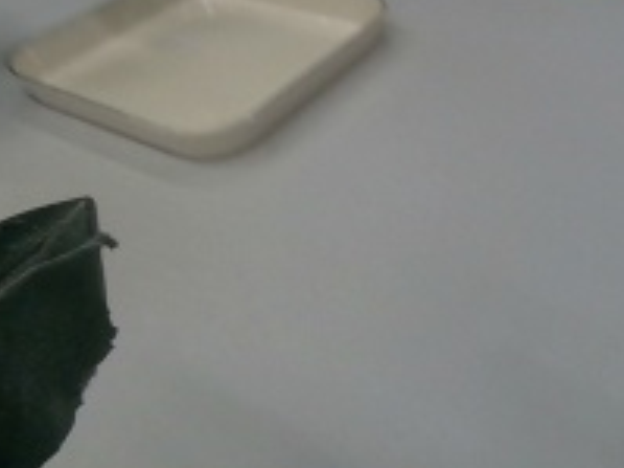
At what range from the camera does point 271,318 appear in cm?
22.0

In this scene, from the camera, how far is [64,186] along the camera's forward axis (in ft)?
0.935

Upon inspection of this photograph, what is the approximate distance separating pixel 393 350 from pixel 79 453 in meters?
0.091

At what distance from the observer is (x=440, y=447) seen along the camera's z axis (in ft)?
0.593

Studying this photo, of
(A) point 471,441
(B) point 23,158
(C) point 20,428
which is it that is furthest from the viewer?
(B) point 23,158

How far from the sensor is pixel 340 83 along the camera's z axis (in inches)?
12.68

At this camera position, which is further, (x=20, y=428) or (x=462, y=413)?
(x=462, y=413)

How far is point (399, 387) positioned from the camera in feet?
0.641

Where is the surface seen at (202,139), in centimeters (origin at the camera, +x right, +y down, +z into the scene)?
(-4.3, -3.8, 27.3)

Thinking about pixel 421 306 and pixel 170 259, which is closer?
pixel 421 306

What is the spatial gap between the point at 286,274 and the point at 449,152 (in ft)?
0.291

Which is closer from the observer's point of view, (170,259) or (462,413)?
(462,413)

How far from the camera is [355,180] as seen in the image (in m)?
0.266

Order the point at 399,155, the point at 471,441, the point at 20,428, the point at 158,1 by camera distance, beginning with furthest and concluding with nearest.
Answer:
1. the point at 158,1
2. the point at 399,155
3. the point at 471,441
4. the point at 20,428

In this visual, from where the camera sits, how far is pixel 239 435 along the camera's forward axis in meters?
0.191

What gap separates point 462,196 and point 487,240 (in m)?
0.025

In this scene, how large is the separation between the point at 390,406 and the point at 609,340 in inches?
2.68

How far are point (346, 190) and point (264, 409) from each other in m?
0.098

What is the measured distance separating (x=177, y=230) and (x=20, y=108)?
136 mm

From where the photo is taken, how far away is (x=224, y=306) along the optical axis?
0.743ft

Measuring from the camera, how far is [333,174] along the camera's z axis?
271 millimetres

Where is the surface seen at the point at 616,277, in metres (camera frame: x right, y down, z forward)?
(0.098, 0.014, 0.214)

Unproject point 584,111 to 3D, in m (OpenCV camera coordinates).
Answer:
(0.118, -0.053, 0.283)
